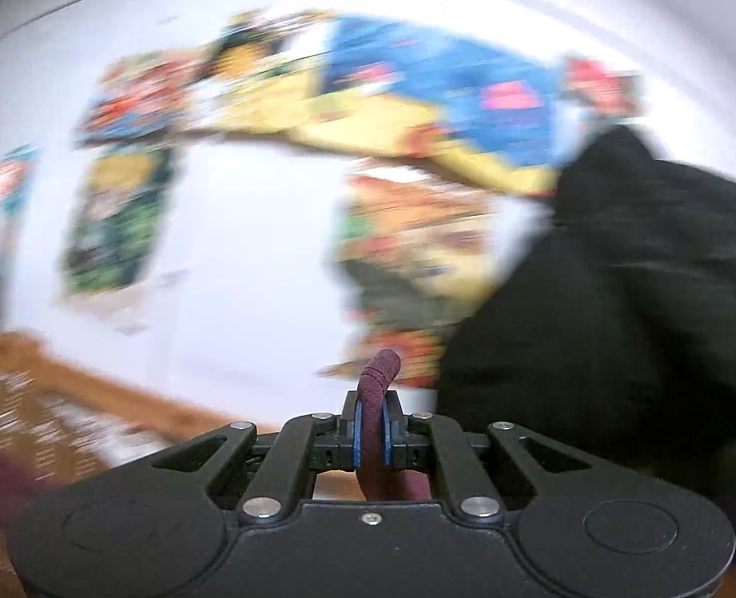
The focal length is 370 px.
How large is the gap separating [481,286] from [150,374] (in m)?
0.67

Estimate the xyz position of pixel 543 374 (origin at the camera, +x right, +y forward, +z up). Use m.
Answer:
(0.138, 0.265, -0.059)

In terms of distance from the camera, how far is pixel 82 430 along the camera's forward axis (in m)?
0.45

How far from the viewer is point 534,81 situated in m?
0.68

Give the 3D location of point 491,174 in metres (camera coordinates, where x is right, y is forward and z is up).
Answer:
(0.237, 0.658, 0.241)

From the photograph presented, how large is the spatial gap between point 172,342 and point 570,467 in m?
0.72

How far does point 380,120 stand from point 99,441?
77.1 centimetres

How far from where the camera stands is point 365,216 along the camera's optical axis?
665mm

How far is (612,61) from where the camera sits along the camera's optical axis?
2.263ft

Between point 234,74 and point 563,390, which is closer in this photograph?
point 563,390

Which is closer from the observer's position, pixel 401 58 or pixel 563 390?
pixel 563 390

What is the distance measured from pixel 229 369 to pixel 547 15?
1168 millimetres

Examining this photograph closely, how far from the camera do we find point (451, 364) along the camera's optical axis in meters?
0.33

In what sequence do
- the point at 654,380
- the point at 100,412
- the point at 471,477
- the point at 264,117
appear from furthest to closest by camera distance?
the point at 264,117, the point at 100,412, the point at 654,380, the point at 471,477

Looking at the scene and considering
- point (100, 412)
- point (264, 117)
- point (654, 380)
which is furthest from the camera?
point (264, 117)

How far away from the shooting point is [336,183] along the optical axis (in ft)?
2.20

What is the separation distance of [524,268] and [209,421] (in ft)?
1.76

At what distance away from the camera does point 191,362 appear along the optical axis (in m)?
0.64

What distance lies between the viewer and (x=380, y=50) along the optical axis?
0.67 meters

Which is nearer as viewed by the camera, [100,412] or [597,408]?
[597,408]

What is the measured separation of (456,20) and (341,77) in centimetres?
33.9

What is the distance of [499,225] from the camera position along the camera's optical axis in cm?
66.3

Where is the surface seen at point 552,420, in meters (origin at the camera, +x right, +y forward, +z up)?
(0.149, 0.262, -0.098)
